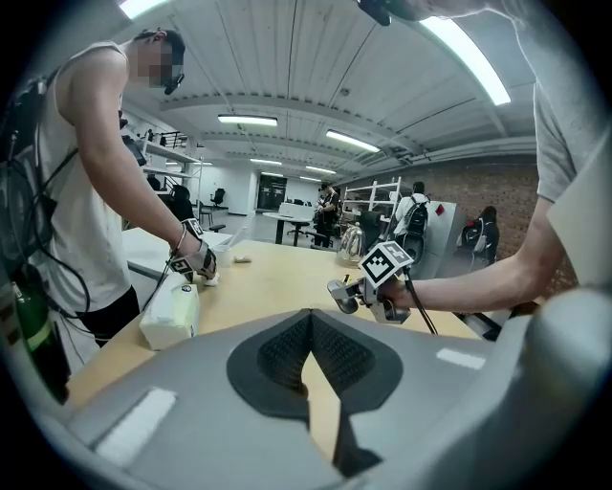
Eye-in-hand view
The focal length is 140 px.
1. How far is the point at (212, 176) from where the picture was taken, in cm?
Its depth is about 483.5 centimetres.
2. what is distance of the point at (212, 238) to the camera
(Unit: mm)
802 millimetres or so.
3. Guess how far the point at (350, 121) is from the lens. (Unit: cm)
About 208.5 centimetres from the camera.
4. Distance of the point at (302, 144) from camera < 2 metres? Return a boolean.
false
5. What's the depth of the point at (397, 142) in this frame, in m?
About 2.267 metres from the camera.
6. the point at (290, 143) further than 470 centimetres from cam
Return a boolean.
false
